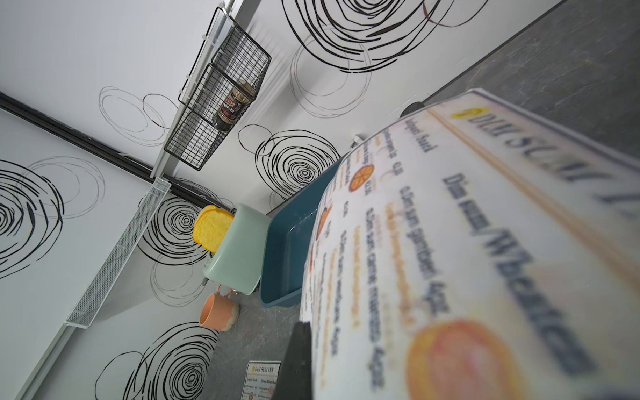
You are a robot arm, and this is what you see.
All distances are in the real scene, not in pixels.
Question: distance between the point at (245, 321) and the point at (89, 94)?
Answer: 76.8 centimeters

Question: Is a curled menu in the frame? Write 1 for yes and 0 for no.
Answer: 1

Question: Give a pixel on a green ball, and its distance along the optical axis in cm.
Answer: no green ball in view

